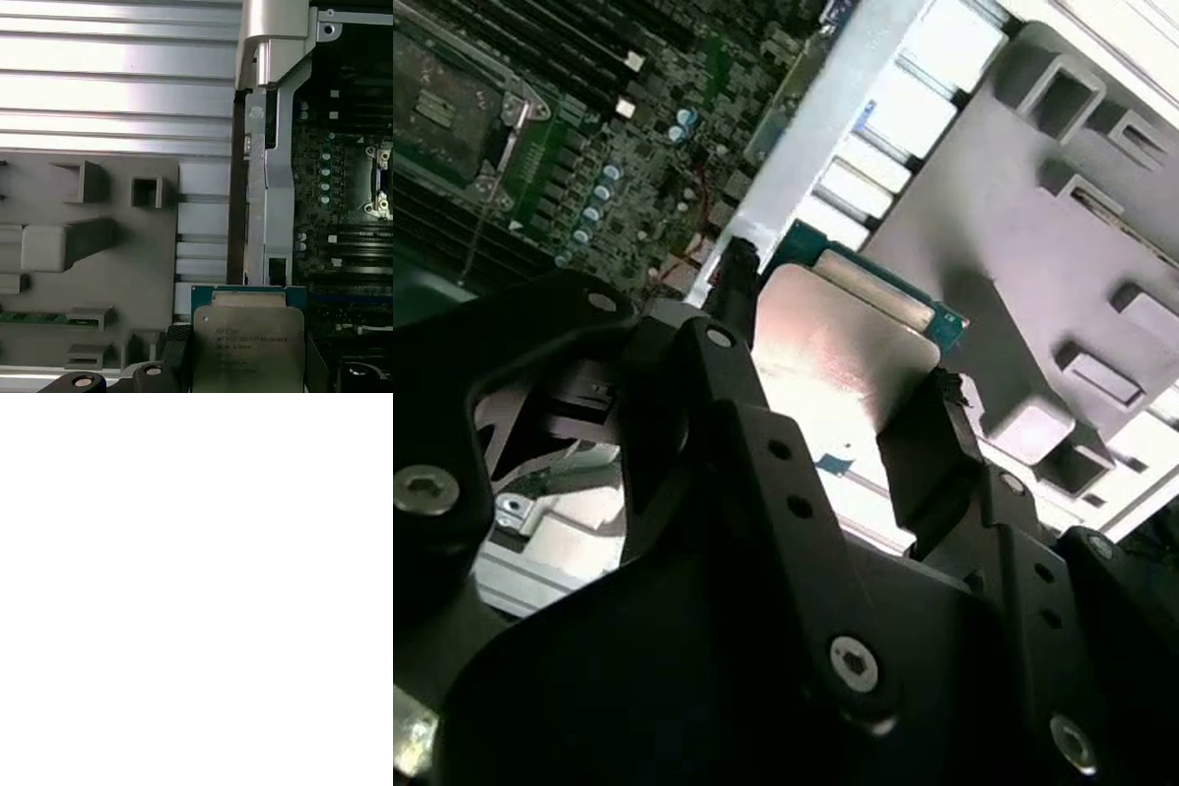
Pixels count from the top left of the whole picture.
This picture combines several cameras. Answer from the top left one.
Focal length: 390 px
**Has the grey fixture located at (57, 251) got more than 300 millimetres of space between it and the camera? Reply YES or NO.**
NO

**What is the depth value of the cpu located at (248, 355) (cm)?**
14.8 centimetres

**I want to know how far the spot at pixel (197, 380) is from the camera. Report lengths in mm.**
150 millimetres

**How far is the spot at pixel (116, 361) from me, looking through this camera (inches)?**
15.2 inches

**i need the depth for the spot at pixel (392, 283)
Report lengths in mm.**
363 millimetres

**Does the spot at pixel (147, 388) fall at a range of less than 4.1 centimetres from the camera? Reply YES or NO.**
NO

